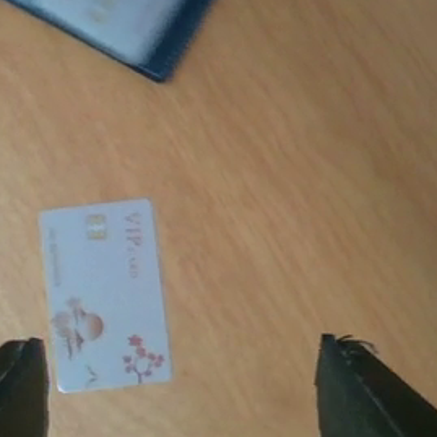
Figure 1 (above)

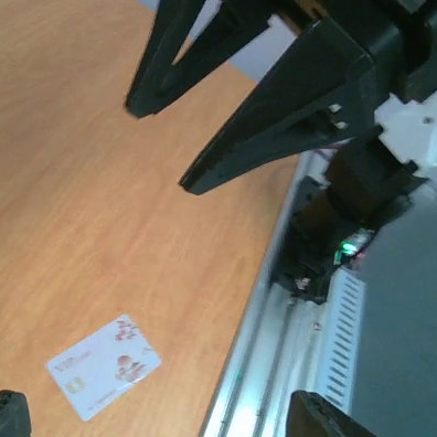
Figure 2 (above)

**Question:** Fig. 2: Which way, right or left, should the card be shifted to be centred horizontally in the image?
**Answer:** Right

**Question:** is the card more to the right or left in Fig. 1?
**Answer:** Left

